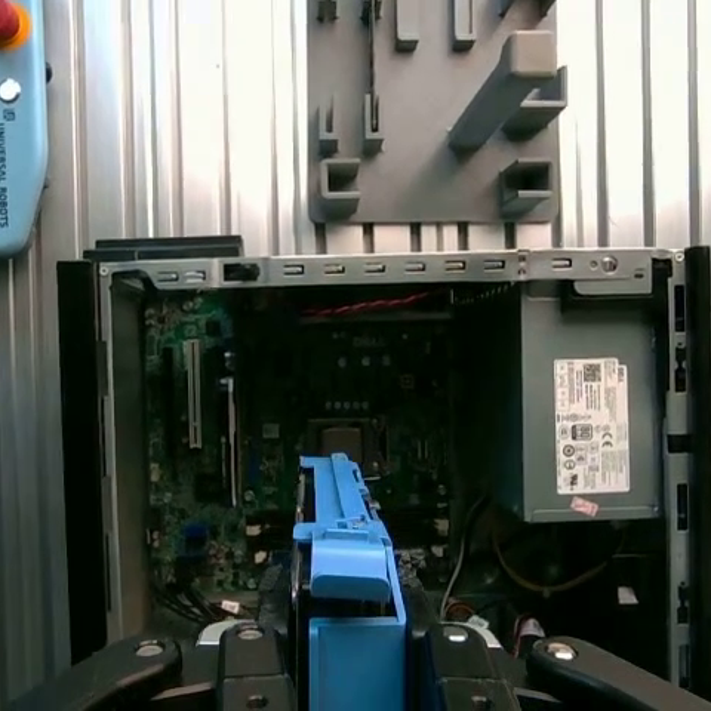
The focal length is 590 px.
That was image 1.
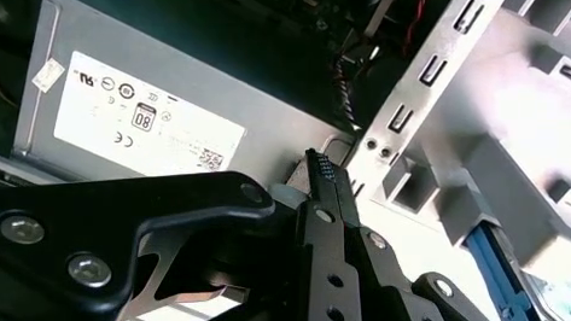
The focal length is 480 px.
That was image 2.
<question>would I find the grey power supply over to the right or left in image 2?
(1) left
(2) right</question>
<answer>(1)</answer>
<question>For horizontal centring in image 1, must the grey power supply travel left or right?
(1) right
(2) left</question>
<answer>(2)</answer>
